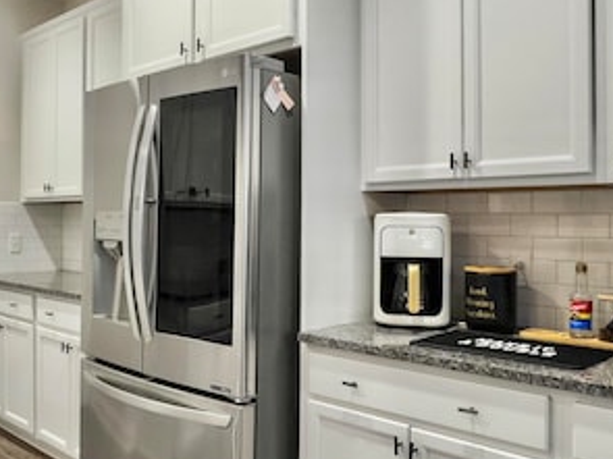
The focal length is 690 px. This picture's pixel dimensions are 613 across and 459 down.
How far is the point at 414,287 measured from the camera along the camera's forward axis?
2.39 meters

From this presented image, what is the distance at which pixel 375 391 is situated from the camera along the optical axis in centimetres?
210

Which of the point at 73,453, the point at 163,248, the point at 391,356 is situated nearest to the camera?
the point at 391,356

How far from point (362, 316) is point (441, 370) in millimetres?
633

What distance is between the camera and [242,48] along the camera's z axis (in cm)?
244

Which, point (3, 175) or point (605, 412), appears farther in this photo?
point (3, 175)

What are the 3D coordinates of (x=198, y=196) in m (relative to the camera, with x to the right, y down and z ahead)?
(-0.37, -0.11, 2.32)

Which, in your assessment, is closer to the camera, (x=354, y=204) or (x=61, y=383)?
(x=354, y=204)

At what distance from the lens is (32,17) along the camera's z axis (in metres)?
4.44

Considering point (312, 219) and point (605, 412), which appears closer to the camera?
point (605, 412)

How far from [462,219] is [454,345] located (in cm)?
67

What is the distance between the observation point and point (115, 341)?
2.56 meters

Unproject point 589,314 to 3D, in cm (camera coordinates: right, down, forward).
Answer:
(86, 26, 229)

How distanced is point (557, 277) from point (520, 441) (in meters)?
0.76

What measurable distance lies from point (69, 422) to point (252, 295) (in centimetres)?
162

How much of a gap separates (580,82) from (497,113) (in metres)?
0.25

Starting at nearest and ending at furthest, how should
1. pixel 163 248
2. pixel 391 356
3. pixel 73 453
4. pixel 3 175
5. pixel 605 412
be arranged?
1. pixel 605 412
2. pixel 391 356
3. pixel 163 248
4. pixel 73 453
5. pixel 3 175

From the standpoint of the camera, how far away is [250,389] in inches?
87.0

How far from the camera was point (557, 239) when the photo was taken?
2.42 m

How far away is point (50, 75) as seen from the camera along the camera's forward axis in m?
4.00

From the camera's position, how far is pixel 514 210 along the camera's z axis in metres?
2.51

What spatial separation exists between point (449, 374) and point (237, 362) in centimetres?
66

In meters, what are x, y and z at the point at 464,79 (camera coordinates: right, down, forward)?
(0.49, -0.48, 2.27)
